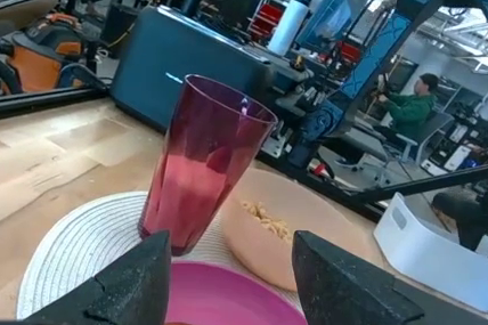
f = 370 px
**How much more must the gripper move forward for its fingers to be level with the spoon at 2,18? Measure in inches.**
5.0 inches along the approach axis.

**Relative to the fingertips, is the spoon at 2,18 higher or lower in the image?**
In the image, the spoon at 2,18 appears higher than the fingertips.

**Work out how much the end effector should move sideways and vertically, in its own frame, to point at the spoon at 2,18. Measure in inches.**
The sideways and vertical offset from the gripper's axis to the spoon at 2,18 is 4.8 inches to the left and 2.8 inches up.

